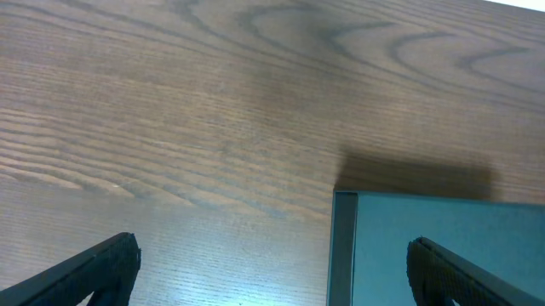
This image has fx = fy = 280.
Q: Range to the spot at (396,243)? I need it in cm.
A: 26.0 centimetres
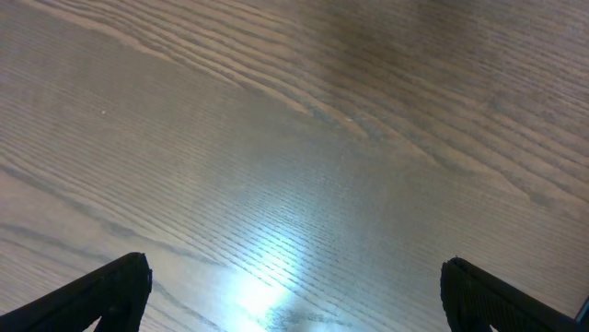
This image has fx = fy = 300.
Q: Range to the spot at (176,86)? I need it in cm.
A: 31.8 centimetres
